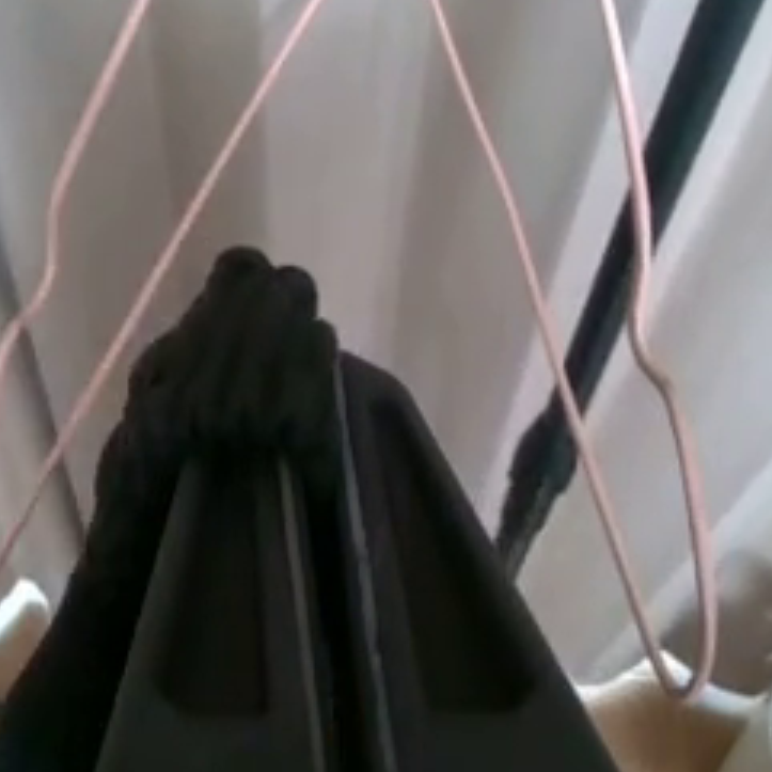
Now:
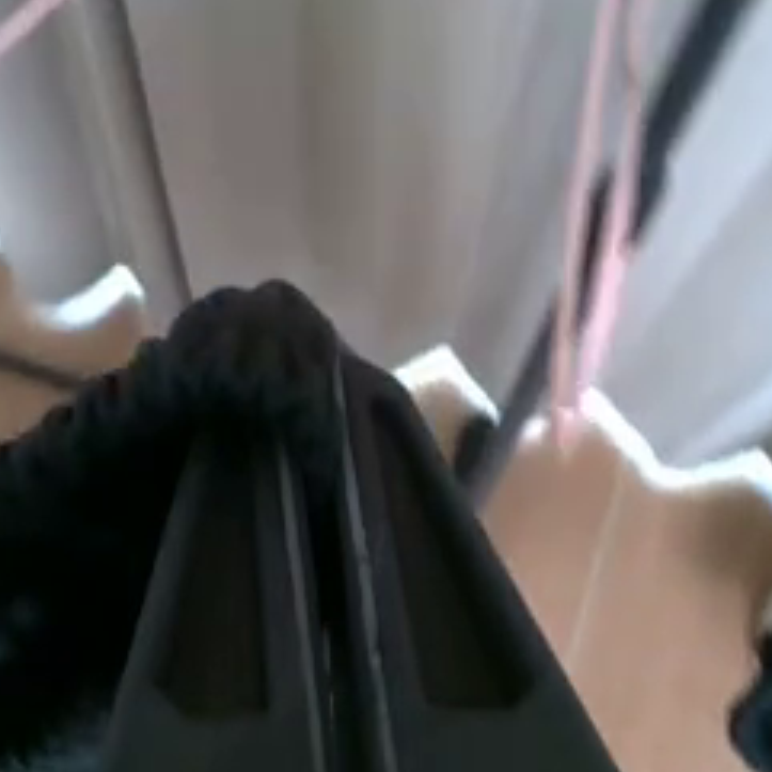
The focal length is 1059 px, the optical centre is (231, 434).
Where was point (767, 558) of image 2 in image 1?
[698, 750]
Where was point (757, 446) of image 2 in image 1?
[659, 647]
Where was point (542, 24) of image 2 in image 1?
[407, 308]
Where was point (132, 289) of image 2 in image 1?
[36, 598]
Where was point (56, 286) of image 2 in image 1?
out of view
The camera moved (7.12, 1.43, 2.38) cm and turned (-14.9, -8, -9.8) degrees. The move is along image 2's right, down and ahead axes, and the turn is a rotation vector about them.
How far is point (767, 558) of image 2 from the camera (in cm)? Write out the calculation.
Match in image 1: (698, 750)
Lens distortion: small
With the camera's turn undone = (698, 750) rotated by (14.9, 8, 9.8) degrees = (816, 566)
Parallax in x = 816 - 767 = 49 px
Pixels from centre = 816 - 231 = 585 px
Depth = (focal length * move right - pixels from centre * move ahead) / parallax = (1059 * 7.12 - 585 * 2.38) / 49 = (7540.08 - 1392.3) / 49 = 6147.78 / 49 = 125.5 cm
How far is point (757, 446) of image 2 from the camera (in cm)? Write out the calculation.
Match in image 1: (659, 647)
Lens distortion: small
With the camera's turn undone = (659, 647) rotated by (14.9, 8, 9.8) degrees = (806, 460)
Parallax in x = 806 - 757 = 49 px
Pixels from centre = 806 - 231 = 575 px
Depth = (focal length * move right - pixels from centre * move ahead) / parallax = (1059 * 7.12 - 575 * 2.38) / 49 = (7540.08 - 1368.5) / 49 = 6171.58 / 49 = 126.0 cm
